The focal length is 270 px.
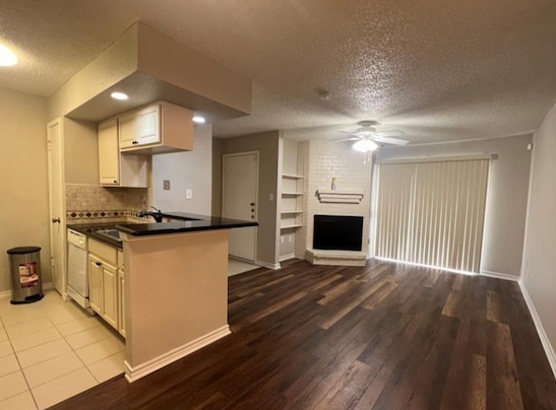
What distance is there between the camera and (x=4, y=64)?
250 cm

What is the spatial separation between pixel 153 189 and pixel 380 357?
3002 mm

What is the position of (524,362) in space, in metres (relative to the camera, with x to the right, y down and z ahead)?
(2.08, 1.33, 2.15)

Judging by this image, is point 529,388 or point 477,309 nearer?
point 529,388

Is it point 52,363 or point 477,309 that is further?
point 477,309

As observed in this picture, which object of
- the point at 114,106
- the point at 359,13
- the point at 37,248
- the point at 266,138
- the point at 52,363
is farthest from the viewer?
the point at 266,138

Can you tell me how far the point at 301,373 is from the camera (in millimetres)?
1980

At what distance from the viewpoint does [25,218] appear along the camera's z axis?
10.8 ft

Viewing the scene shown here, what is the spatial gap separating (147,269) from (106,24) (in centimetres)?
169

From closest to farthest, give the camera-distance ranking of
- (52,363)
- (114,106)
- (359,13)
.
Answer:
(359,13) < (52,363) < (114,106)

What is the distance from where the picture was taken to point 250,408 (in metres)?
1.65

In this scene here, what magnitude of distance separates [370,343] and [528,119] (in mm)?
3594

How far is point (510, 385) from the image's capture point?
6.17ft

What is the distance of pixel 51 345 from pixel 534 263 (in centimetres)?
525

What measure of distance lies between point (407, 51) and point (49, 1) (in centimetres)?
232

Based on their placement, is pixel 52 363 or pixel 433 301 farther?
pixel 433 301

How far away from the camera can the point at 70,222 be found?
3087 mm

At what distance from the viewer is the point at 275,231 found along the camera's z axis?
4.73 meters

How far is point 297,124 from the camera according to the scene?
13.7ft

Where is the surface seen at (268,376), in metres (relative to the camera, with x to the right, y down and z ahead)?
(-0.06, 1.28, 1.95)

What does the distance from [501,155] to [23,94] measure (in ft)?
22.6

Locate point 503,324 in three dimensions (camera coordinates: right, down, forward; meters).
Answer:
(2.47, 1.31, 2.83)

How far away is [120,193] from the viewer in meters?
3.52
